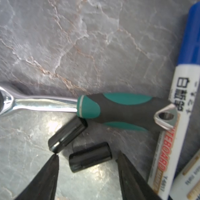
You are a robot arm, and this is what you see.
length of the black cap at (90, 156):
37 millimeters
camera-to-black cap at (90, 156) distance:
91 millimeters
